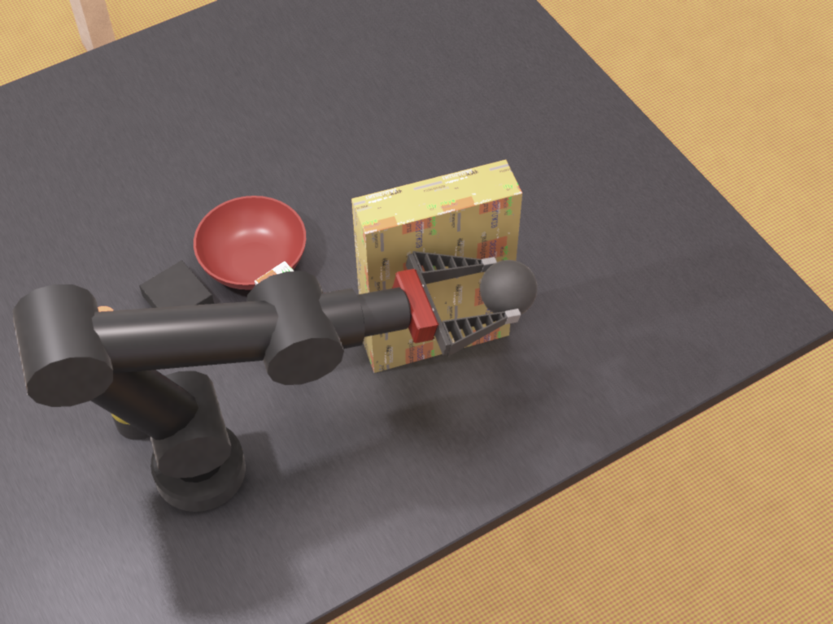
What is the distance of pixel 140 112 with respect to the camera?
196.5 cm

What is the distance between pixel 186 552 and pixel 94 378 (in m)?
0.34

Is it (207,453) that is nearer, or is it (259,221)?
(207,453)

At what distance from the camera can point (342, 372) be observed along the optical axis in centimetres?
170.1

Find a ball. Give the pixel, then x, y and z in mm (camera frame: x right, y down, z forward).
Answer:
[508, 287], at (105, -28, 1481)

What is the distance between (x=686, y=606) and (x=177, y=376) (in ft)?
4.31

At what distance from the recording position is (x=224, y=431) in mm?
1503

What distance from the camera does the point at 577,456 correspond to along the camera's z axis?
162.8 centimetres

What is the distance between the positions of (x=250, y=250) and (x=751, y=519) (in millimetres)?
1253

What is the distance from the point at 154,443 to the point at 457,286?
1.341ft

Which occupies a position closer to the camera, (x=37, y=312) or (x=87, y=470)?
(x=37, y=312)

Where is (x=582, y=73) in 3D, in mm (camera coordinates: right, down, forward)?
(255, -367, 2005)

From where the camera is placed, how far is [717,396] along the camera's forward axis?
5.517 feet

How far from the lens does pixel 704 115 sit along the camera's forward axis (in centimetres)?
315.8

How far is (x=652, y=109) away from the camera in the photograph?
317.1 centimetres

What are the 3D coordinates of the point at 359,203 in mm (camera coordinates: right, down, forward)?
(-64, -123, 1481)

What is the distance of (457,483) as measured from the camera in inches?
63.32
